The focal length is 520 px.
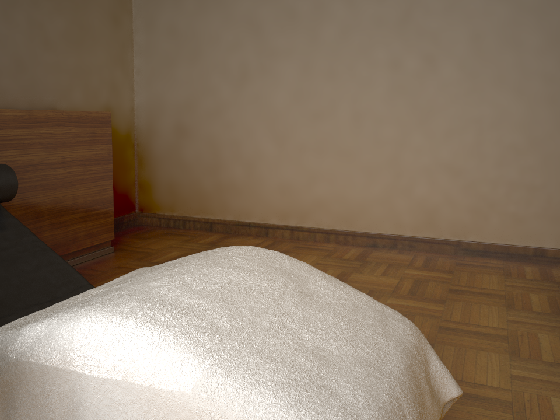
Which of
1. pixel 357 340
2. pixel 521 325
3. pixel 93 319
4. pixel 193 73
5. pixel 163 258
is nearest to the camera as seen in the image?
pixel 93 319

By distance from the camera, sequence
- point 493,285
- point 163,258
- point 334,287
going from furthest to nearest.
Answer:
1. point 163,258
2. point 493,285
3. point 334,287

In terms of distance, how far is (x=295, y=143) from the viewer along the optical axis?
3609mm

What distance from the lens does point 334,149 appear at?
11.5 ft

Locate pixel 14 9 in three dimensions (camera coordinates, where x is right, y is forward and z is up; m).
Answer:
(-1.58, 2.99, 1.19)

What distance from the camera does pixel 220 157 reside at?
3856 mm

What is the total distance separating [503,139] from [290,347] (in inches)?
102

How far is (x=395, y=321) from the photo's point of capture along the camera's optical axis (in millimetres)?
1235

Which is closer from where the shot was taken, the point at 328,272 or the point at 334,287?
the point at 334,287

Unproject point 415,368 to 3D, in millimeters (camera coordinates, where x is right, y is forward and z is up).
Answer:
(292, 1136, -339)

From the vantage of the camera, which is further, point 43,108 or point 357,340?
point 43,108

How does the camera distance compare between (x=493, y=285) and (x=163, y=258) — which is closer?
(x=493, y=285)

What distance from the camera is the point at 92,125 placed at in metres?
3.07

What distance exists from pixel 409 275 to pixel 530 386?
3.92 ft

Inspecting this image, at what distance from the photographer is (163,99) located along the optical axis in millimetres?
3968

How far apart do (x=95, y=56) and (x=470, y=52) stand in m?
2.55

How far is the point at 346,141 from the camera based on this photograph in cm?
346

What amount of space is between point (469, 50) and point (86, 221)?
254 centimetres

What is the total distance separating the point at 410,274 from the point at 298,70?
157 cm

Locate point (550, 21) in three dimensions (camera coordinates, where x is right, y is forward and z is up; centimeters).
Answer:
(157, 289, 109)

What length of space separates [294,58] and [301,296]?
8.69 ft

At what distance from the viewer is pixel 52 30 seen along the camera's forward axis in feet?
10.7

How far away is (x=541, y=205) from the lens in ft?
10.1
